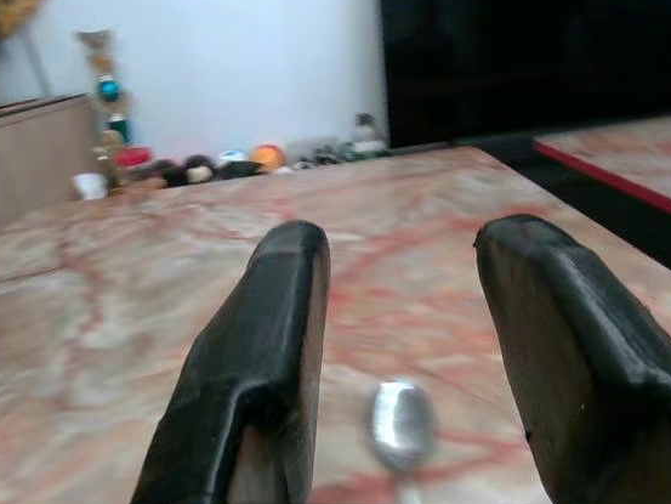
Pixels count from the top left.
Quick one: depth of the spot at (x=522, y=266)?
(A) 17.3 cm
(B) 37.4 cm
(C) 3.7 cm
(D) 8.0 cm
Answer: D
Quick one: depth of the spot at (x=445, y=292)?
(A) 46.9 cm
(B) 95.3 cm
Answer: A
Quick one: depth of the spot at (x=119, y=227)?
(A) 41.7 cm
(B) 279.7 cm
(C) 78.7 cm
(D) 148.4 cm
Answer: C
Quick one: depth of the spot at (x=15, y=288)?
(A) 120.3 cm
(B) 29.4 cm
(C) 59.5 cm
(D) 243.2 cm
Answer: C
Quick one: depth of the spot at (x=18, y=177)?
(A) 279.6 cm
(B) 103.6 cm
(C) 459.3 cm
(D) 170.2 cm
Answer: B
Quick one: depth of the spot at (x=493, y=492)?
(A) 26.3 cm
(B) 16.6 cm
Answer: A
